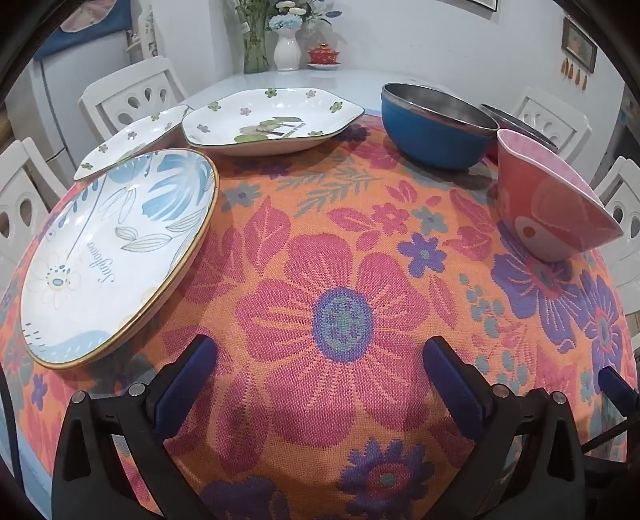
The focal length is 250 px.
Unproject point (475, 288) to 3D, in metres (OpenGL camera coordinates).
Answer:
(0.094, -0.012, -0.124)

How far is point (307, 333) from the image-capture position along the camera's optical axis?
0.363ft

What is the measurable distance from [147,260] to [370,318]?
140 mm

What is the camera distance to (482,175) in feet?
0.673

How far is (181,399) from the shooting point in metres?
0.070

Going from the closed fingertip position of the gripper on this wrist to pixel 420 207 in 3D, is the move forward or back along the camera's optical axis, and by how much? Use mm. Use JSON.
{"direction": "forward", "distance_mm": 36}

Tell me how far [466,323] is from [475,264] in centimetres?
4.5

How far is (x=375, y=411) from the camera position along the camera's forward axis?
89mm

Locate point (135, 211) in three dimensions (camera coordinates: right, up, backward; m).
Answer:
(-0.153, 0.047, -0.160)

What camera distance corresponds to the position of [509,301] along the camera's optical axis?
0.118m

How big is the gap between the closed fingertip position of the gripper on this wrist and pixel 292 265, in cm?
3.8

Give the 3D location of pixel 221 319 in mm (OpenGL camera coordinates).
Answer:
(-48, -26, -114)

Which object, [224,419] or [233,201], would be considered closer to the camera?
[224,419]

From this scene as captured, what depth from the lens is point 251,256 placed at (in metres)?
0.138

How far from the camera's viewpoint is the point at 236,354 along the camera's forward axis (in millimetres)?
104

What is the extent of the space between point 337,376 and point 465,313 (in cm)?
7.7

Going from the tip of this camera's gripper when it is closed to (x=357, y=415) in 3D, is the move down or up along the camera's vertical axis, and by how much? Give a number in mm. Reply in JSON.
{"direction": "down", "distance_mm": 27}

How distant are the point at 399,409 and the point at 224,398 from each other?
7.6 cm

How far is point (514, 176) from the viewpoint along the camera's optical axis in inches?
4.74

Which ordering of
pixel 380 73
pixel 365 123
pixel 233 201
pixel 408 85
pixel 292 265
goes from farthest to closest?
pixel 380 73 → pixel 365 123 → pixel 408 85 → pixel 233 201 → pixel 292 265

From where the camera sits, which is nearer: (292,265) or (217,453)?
(217,453)

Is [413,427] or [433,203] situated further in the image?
[433,203]

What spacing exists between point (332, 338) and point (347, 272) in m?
0.038

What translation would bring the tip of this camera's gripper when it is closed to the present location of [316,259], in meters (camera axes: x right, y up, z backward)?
(0.000, 0.039, -0.006)

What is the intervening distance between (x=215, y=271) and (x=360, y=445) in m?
0.116

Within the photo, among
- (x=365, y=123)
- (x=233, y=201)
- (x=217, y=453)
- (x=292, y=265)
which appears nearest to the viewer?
(x=217, y=453)

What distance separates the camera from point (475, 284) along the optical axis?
0.414 ft
